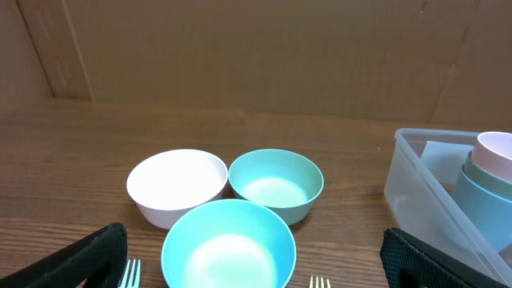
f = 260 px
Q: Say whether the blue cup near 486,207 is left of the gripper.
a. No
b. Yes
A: a.
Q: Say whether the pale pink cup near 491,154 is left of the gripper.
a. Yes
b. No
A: b.
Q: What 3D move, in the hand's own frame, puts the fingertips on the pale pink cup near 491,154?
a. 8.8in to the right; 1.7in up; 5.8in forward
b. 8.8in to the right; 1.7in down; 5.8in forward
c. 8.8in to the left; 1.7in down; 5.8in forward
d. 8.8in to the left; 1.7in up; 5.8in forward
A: b.
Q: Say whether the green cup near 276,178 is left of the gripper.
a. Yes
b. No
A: b.
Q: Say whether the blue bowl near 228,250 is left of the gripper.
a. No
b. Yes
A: b.
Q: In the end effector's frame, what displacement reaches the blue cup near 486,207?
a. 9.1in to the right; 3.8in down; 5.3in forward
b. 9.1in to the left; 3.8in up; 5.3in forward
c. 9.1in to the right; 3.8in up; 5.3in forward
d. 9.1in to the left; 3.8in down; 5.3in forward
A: a.
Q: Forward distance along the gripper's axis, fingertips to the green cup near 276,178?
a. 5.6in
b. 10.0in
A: b.
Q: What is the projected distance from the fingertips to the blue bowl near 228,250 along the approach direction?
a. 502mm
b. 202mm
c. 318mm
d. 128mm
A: d.
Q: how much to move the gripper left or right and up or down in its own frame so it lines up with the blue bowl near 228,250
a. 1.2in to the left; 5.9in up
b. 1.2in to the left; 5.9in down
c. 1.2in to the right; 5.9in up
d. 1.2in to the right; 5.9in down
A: b.
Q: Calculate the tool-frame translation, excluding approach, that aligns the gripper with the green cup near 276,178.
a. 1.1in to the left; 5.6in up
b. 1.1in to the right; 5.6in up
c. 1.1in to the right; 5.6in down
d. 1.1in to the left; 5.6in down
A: c.
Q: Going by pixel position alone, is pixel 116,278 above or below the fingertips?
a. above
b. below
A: b.
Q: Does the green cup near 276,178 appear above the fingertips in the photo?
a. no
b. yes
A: b.
